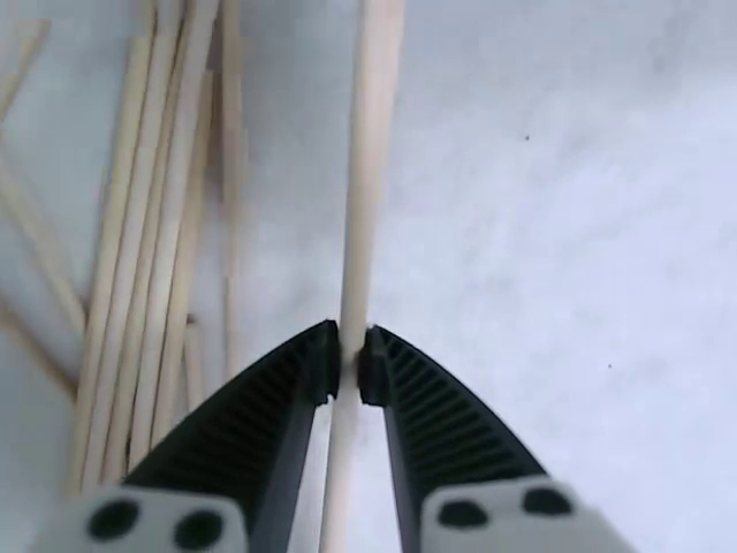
estimated 3D distance, pixel (164, 209) to pixel (222, 262):
2.4 cm
sensor-to-pixel (222, 262) distance:
16.2 cm
z offset pixel (164, 209) from pixel (358, 287):
3.5 cm
pixel (677, 296) → pixel (358, 287) length:
10.6 cm
pixel (677, 296) depth value:
16.3 cm
sensor-to-pixel (312, 184) distance:
15.8 cm
